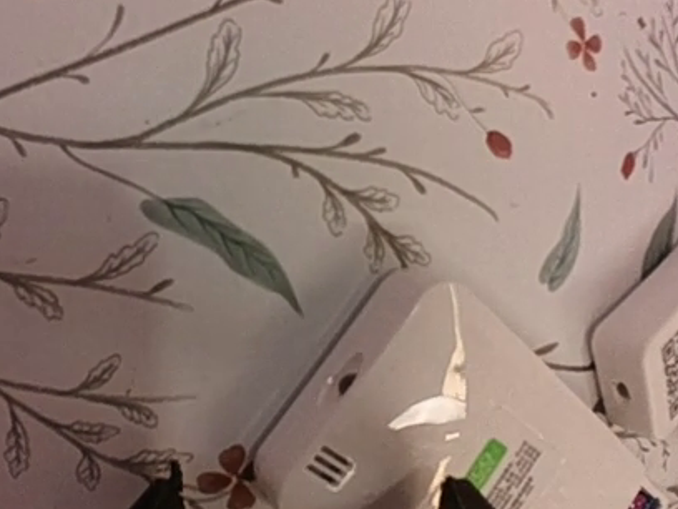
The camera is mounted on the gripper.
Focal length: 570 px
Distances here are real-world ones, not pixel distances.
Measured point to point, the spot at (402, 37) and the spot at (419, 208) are 3.6 centimeters apart.
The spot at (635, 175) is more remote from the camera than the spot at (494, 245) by 2.0 centimeters.
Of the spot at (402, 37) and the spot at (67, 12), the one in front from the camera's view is the spot at (67, 12).
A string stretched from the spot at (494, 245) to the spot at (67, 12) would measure 10.0 centimeters.
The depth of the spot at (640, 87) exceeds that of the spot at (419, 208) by 2.8 centimeters.
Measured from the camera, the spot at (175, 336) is 9.8 centimeters away.
